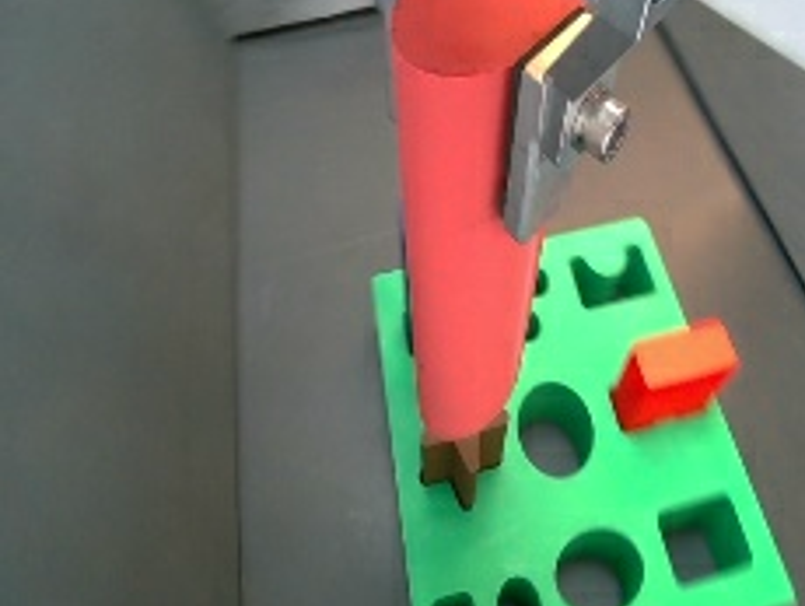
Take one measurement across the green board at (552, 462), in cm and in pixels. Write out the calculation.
Physical span: about 22.8 cm
Edge pixels: (399, 496), (727, 425)
Span in the image = sqrt((727 - 399)^2 + (496 - 425)^2) = 336 px
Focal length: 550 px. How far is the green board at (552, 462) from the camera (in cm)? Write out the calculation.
Depth = focal length * physical span / span in the image = 550 * 22.8 / 336 = 37.3 cm
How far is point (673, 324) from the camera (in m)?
0.413
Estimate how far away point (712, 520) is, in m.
0.378
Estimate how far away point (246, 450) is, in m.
0.422
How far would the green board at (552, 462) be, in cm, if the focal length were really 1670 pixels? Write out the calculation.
Depth = focal length * physical span / span in the image = 1670 * 22.8 / 336 = 113.3 cm
